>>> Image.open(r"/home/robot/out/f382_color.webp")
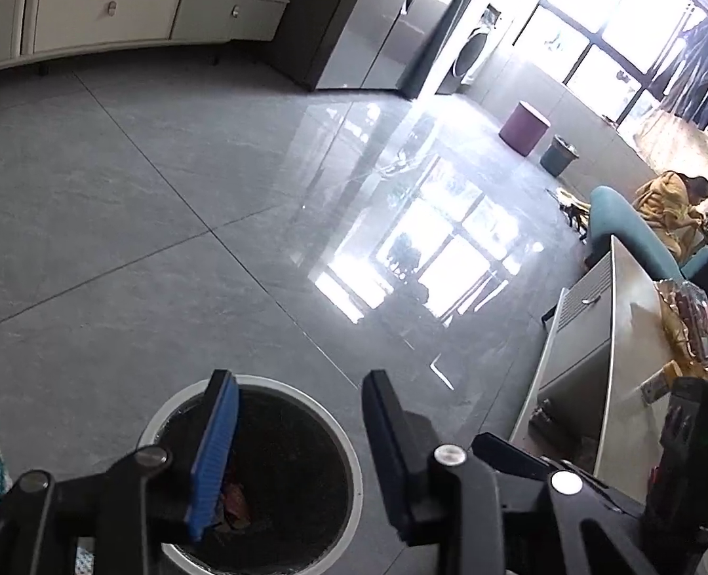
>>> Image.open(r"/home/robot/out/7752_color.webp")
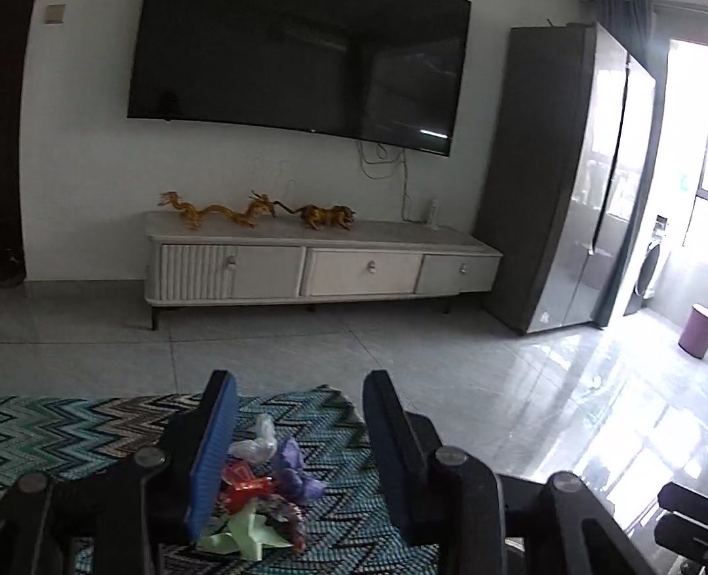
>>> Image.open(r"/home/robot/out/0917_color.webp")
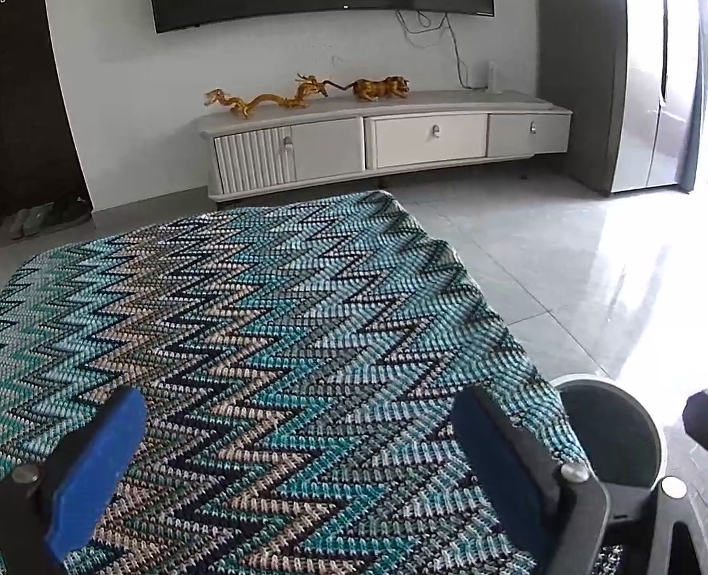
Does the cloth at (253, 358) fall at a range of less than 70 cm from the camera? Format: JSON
{"estimate": true}
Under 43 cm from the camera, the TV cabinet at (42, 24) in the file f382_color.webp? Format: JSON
{"estimate": false}
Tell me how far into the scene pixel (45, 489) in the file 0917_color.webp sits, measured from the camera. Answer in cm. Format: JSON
{"estimate_cm": 5.4}
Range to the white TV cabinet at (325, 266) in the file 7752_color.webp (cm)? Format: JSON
{"estimate_cm": 170.0}
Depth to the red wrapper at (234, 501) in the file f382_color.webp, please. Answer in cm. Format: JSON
{"estimate_cm": 48.2}
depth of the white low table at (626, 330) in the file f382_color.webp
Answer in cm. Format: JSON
{"estimate_cm": 72.4}
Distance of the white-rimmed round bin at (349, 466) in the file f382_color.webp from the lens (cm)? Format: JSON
{"estimate_cm": 42.9}
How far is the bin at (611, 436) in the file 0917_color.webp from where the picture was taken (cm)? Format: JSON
{"estimate_cm": 52.4}
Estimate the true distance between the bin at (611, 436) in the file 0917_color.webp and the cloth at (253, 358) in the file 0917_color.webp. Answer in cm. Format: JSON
{"estimate_cm": 57.6}
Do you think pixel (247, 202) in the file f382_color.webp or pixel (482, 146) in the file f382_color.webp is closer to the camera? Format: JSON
{"estimate": "pixel (247, 202) in the file f382_color.webp"}
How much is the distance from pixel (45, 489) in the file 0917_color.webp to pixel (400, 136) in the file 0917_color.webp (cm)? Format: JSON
{"estimate_cm": 166.2}
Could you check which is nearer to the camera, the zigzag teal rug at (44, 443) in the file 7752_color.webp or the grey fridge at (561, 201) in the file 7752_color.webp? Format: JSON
{"estimate": "zigzag teal rug"}
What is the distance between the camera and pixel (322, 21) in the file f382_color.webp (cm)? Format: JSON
{"estimate_cm": 149.4}
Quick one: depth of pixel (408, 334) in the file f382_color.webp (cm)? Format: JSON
{"estimate_cm": 101.3}
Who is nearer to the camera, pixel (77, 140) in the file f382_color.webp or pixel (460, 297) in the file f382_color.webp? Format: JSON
{"estimate": "pixel (77, 140) in the file f382_color.webp"}
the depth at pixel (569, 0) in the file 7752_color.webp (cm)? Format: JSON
{"estimate_cm": 202.5}
